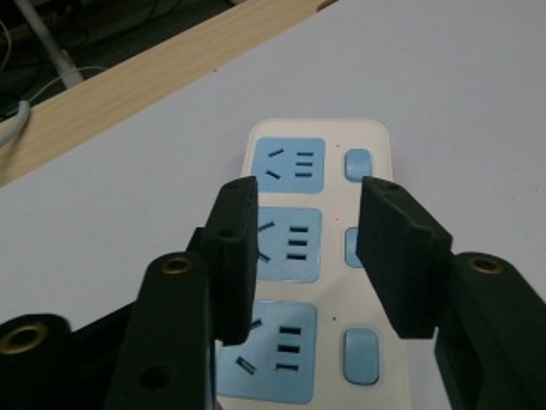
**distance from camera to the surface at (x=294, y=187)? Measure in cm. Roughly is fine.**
Roughly 17 cm from the viewpoint.

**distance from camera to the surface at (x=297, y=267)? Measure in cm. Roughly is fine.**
Roughly 15 cm from the viewpoint.

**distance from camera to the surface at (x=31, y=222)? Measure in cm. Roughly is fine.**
Roughly 21 cm from the viewpoint.

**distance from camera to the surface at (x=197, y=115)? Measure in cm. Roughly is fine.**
Roughly 25 cm from the viewpoint.

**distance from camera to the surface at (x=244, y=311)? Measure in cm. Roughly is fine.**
Roughly 8 cm from the viewpoint.

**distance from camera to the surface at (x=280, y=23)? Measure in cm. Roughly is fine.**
Roughly 32 cm from the viewpoint.

